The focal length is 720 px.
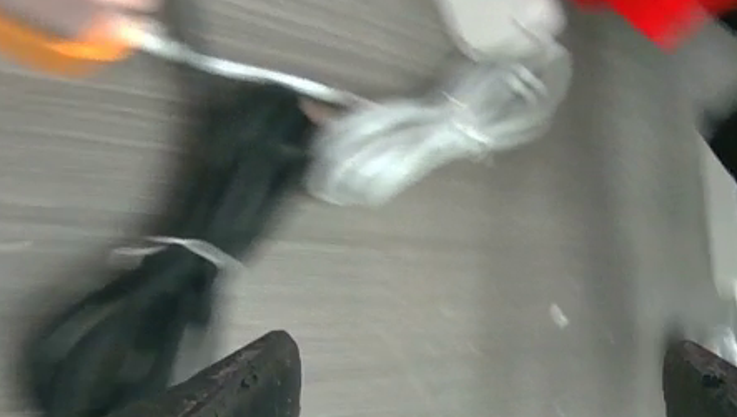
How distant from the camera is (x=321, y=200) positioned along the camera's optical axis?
1.122 feet

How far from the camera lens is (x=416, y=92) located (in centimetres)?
39.1

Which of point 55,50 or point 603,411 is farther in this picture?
point 603,411

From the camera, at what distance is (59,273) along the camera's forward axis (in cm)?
27.5

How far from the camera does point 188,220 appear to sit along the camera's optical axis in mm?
286

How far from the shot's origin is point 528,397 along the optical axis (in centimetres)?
43.2

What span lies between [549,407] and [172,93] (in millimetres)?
295

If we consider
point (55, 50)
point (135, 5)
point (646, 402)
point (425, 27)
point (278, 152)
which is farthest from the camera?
point (646, 402)

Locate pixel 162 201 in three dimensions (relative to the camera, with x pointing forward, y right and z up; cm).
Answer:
(30.0, -7.9, 0.2)

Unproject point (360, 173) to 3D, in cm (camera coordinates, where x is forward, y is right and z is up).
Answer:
(32.4, -0.2, 1.5)

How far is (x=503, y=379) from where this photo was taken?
420mm

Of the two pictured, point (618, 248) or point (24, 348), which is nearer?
point (24, 348)

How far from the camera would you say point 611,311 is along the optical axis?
49.7cm

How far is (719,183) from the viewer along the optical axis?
0.599 metres

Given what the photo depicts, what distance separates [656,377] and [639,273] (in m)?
0.088

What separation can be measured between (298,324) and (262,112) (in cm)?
9.7

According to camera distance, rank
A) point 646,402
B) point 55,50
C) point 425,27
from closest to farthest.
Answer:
point 55,50, point 425,27, point 646,402

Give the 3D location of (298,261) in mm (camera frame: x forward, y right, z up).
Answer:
(337, -30, -25)

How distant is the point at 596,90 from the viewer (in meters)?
0.500

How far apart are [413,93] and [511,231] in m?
0.107

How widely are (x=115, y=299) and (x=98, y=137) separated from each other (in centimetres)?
6.2

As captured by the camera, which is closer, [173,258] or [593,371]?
[173,258]

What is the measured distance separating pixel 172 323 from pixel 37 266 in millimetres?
48
